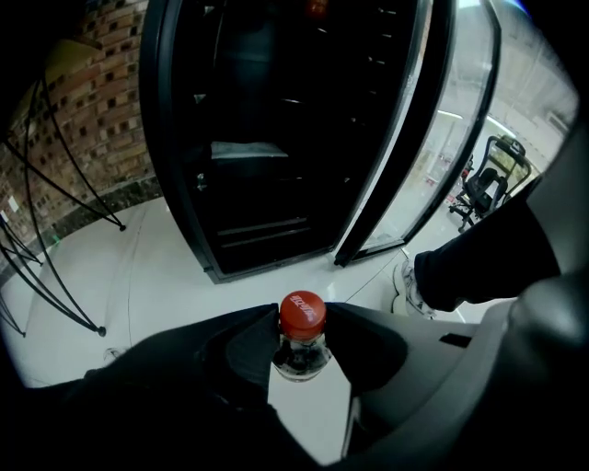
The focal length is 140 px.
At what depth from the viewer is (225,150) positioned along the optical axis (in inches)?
11.81

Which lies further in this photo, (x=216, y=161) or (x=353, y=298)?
(x=353, y=298)

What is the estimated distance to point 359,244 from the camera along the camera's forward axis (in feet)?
1.12

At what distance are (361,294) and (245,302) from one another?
33.7 centimetres

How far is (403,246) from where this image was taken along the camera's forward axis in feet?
1.72

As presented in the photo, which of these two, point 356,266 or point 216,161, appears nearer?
point 216,161

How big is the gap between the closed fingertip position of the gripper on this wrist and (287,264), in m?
0.29

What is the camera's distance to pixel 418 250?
0.55 m

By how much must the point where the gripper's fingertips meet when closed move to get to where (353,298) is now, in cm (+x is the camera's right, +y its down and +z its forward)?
(16.6, 14.0, 26.4)

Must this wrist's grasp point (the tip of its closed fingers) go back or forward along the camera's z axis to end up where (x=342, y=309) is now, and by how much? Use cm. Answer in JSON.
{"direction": "back", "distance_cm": 3.4}

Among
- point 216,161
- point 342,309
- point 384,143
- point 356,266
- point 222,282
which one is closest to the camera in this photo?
point 342,309

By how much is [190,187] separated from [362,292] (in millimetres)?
487

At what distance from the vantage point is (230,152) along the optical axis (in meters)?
0.30

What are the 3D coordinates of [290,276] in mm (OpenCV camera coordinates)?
(-15, 126, 396)

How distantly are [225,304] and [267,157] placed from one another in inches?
15.58

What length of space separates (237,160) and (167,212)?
1.579ft

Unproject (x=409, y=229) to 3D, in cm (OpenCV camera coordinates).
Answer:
(48.5, -1.8, 49.1)

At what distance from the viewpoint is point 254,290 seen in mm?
355

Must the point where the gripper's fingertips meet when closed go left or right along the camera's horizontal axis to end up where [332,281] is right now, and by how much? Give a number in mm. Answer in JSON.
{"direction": "right", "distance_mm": 105}

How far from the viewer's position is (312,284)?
1.273 feet

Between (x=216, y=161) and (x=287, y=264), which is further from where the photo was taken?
(x=287, y=264)

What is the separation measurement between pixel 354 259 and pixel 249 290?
1.052ft

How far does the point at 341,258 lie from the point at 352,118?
0.37 m

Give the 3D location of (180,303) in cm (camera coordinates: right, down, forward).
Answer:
(-31.1, 18.9, 29.0)

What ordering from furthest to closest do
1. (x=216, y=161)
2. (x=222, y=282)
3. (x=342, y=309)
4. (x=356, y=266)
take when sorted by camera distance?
(x=356, y=266), (x=222, y=282), (x=216, y=161), (x=342, y=309)

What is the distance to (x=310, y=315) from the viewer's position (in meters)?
0.09

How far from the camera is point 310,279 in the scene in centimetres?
39.9
